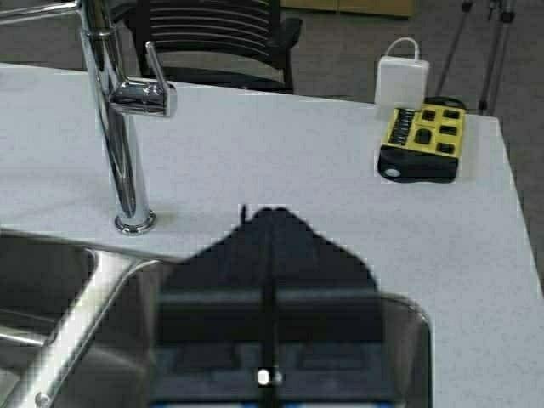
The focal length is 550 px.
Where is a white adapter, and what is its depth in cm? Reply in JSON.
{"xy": [401, 81], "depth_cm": 93.9}
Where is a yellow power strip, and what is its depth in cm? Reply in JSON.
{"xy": [422, 143], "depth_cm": 84.1}
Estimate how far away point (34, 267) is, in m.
0.724
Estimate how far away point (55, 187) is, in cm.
77.9
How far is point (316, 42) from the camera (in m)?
3.608
